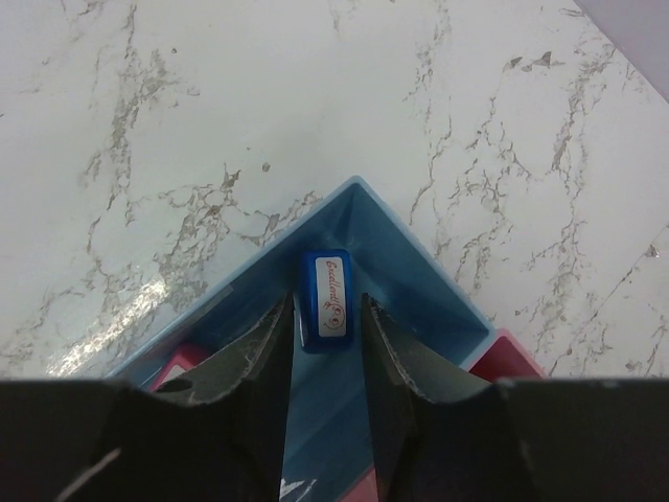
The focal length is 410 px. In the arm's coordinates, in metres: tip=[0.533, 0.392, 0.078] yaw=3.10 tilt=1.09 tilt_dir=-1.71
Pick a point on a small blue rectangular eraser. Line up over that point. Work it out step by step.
Small blue rectangular eraser: at (326, 290)
Going straight down, the gripper lands at: (325, 309)
Offset right in the image ~ 0.001 m
Offset up in the image ~ 0.008 m
Image right, in the arm's axes = (cos(yaw), sin(yaw)) = (cos(3.10), sin(3.10)) = (-0.999, 0.042)
Image up, in the arm's axes = (-sin(yaw), cos(yaw)) = (-0.042, -0.999)
Move = offset right * image right + offset up * image up = 0.001 * (-0.999, 0.042) + 0.008 * (-0.042, -0.999) = (-0.001, -0.008) m
New position = tip + move = (0.533, 0.392) + (-0.001, -0.008) = (0.532, 0.384) m
Distance to move = sqrt((-0.001)**2 + (-0.008)**2) = 0.008 m
Already lined up (within 0.02 m)? 0.008 < 0.02, so yes
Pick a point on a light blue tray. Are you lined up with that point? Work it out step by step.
Light blue tray: at (324, 397)
Going straight down, the gripper lands at: (325, 309)
Offset right in the image ~ 0.009 m
Offset up in the image ~ -0.038 m
Image right, in the arm's axes = (cos(yaw), sin(yaw)) = (cos(3.10), sin(3.10)) = (-0.999, 0.042)
Image up, in the arm's axes = (-sin(yaw), cos(yaw)) = (-0.042, -0.999)
Move = offset right * image right + offset up * image up = 0.009 * (-0.999, 0.042) + (-0.038) * (-0.042, -0.999) = (-0.007, 0.038) m
New position = tip + move = (0.533, 0.392) + (-0.007, 0.038) = (0.526, 0.430) m
Distance to move = sqrt((-0.007)**2 + 0.038**2) = 0.039 m
Lined up (within 0.02 m)? 0.039 >= 0.02, so no
